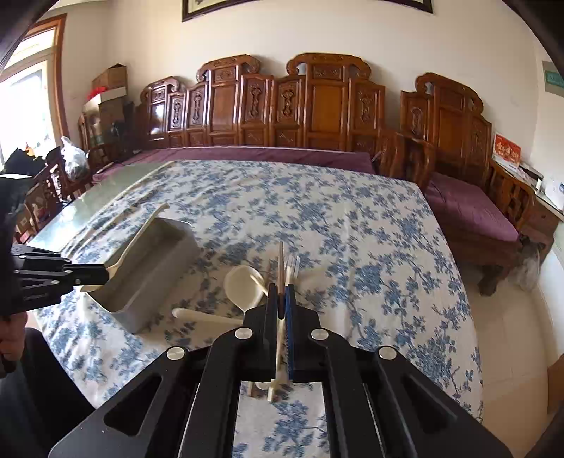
far object the spot at pixel x=341, y=365 vs the spot at pixel x=455, y=161 = The spot at pixel x=455, y=161.
the spot at pixel x=248, y=338 camera range = 8 centimetres.
closer one (the spot at pixel x=294, y=62, the spot at pixel x=338, y=246) = The spot at pixel x=338, y=246.
viewer distance to the spot at pixel x=448, y=257 = 35 centimetres.
